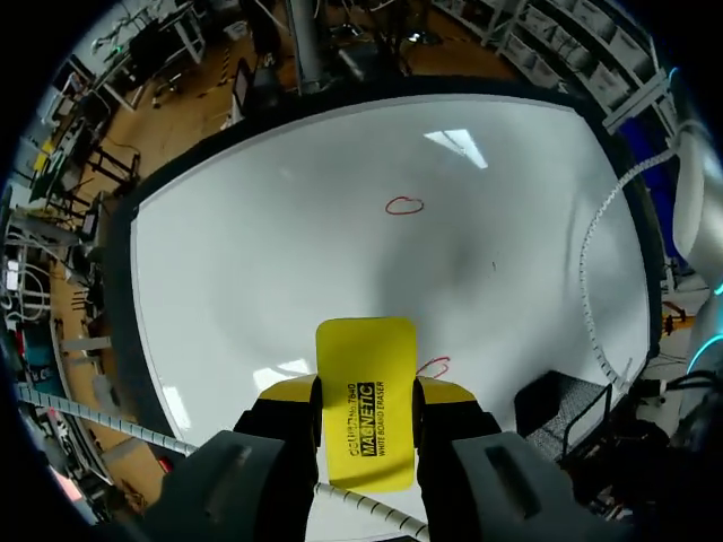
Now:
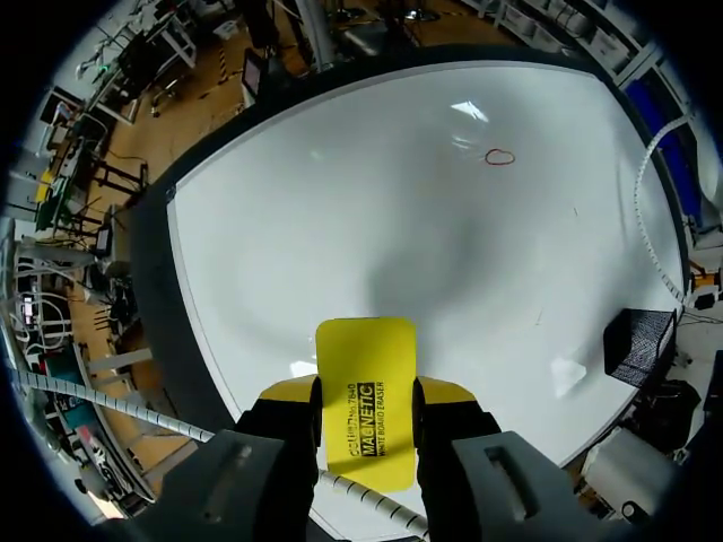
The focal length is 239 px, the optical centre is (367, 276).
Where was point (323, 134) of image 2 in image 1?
[245, 179]
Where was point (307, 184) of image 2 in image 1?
[224, 226]
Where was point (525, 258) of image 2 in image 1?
[413, 313]
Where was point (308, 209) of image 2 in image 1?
[222, 249]
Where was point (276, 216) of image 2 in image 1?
[200, 251]
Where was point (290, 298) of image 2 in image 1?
[203, 321]
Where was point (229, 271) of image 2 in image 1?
[166, 290]
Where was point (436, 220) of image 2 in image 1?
[320, 270]
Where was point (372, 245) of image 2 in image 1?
[262, 287]
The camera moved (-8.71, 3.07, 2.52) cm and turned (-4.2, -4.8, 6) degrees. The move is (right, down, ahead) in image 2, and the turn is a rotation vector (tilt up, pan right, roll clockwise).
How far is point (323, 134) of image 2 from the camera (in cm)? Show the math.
Match in image 1: (245, 179)
Lens distortion: too large to triangulate
Depth ≈ 21.1 cm
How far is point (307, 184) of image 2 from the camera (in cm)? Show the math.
Match in image 1: (224, 226)
Lens distortion: too large to triangulate
Depth ≈ 20.9 cm
